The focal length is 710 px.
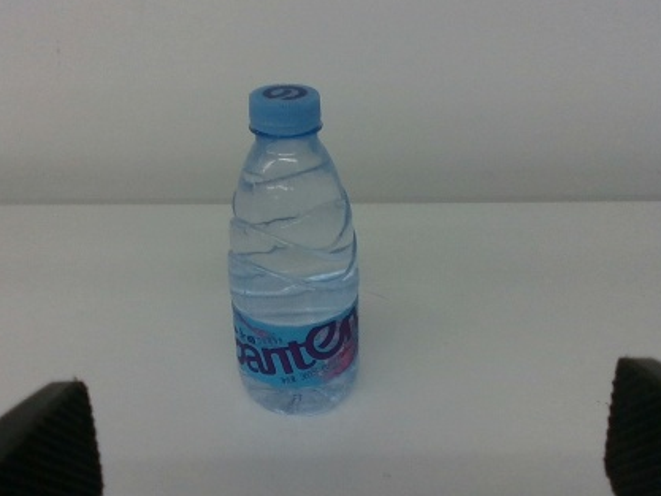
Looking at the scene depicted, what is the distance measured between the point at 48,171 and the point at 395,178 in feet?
0.988

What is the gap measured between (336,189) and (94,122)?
352 millimetres

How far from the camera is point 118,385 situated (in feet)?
1.279

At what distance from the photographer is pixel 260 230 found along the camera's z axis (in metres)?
0.311

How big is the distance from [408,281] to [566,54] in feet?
0.778

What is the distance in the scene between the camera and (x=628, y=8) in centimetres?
55.4

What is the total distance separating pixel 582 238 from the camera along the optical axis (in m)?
0.537

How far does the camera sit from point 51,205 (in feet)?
2.015

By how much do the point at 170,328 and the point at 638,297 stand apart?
298 millimetres

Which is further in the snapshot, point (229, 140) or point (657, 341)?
point (229, 140)

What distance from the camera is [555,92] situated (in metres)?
0.586

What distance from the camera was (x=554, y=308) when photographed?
0.456 meters

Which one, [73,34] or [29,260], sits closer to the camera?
[29,260]

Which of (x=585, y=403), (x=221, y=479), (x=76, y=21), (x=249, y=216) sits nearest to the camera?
(x=249, y=216)

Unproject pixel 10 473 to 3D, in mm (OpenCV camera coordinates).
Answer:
(-43, 31, 97)

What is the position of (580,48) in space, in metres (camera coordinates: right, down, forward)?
(0.196, -0.156, 0.568)

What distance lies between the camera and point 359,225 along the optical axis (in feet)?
1.811
